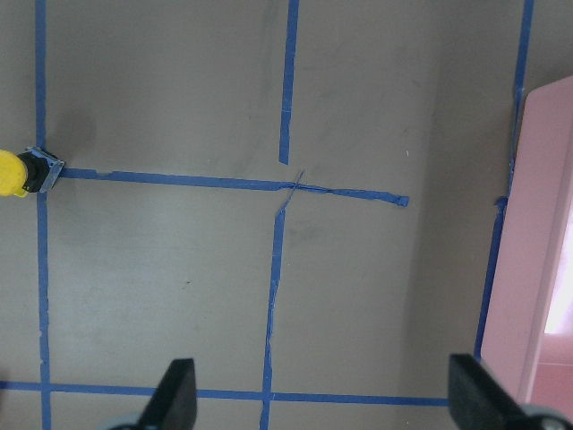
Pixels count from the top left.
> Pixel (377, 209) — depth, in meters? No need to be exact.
Looks like 0.44 m.
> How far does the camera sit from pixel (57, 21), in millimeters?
About 397 mm from the camera.
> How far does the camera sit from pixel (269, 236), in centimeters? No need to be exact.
It's 44 cm away.
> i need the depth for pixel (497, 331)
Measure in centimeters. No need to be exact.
Depth: 44 cm.
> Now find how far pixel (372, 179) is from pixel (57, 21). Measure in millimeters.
It comes to 345 mm.
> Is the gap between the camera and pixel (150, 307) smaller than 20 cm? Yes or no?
no
